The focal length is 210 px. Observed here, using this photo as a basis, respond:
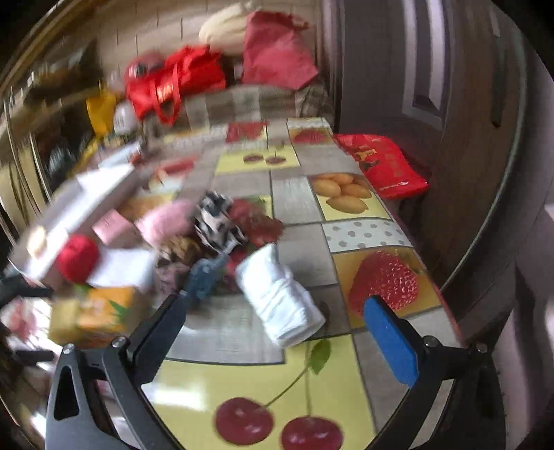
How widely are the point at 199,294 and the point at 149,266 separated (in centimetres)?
8.4

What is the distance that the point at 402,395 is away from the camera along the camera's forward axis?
0.334ft

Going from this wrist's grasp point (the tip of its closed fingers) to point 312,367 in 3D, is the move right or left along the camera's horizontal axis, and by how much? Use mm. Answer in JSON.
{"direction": "right", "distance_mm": 26}

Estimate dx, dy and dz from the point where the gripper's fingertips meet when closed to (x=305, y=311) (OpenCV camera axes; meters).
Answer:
(0.019, 0.015, 0.007)

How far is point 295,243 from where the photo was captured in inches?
8.98

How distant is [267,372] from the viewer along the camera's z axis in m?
0.132

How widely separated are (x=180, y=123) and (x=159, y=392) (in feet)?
2.703

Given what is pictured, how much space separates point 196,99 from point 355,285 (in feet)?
2.549

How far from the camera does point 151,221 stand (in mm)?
207

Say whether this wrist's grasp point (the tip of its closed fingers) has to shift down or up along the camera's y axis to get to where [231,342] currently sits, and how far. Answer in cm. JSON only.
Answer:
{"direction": "down", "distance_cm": 5.0}

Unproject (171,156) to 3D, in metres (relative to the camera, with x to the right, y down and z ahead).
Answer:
(-0.260, -0.194, 0.468)

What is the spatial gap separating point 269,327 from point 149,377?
3.92 inches

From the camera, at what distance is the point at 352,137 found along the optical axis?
2.207 feet

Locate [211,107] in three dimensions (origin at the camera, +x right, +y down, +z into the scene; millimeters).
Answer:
(-229, -457, 646)

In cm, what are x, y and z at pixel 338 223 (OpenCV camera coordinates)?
(7.5, -1.3, 24.5)

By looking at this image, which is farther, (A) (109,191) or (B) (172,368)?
(A) (109,191)

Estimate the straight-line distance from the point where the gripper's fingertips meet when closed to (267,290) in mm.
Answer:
25

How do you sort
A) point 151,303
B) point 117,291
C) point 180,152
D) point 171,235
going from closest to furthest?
point 117,291
point 151,303
point 171,235
point 180,152

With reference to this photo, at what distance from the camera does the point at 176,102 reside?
56.6cm

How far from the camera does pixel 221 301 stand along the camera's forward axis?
182 millimetres

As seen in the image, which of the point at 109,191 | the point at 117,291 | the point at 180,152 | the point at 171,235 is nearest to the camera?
the point at 117,291

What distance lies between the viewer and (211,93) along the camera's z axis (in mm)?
622

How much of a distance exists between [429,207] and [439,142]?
0.581ft

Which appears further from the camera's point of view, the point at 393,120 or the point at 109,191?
the point at 393,120

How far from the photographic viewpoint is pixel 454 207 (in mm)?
327

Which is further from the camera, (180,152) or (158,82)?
(158,82)

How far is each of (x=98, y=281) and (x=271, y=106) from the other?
2.256ft
